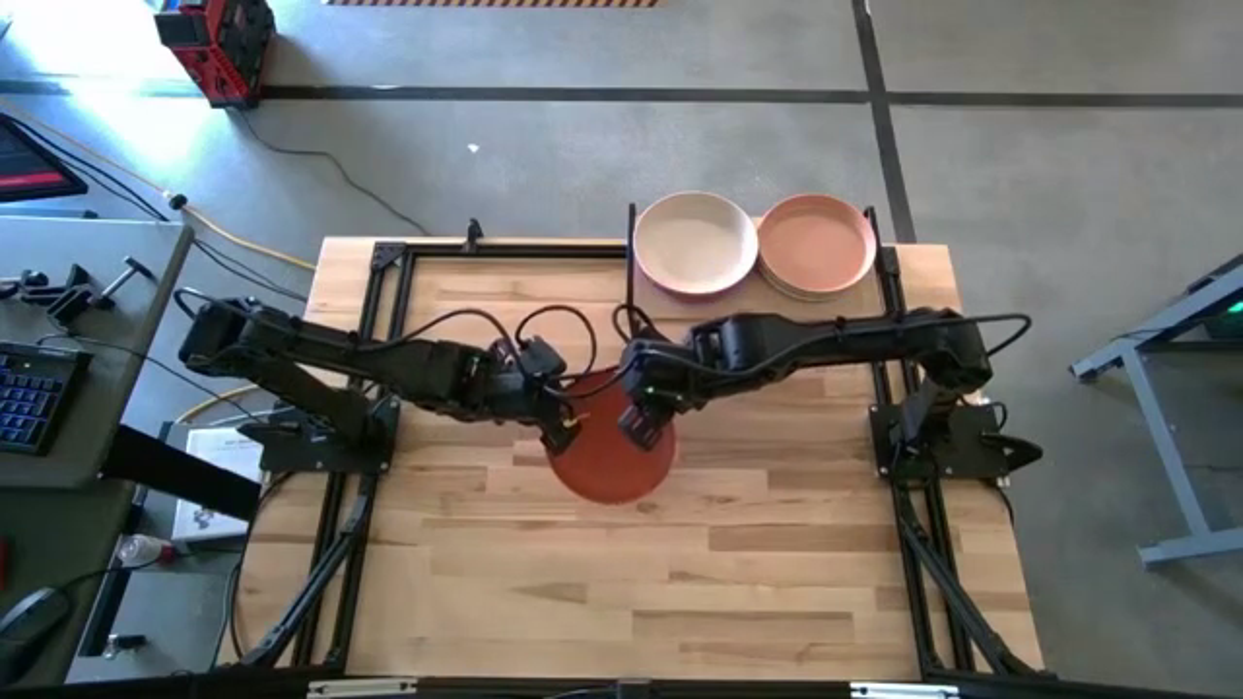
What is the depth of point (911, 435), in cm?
89.7
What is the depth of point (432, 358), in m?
0.686
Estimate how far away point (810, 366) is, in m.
0.662
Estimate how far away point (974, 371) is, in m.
0.675
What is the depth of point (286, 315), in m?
0.661
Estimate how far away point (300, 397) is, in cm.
81.4
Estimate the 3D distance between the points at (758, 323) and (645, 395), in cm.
21.3
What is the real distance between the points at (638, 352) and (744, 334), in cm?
11.7
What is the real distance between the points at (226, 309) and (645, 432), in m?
0.499
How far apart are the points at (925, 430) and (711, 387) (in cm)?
42.2
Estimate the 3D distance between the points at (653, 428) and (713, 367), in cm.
14.1
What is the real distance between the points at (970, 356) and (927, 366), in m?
0.055
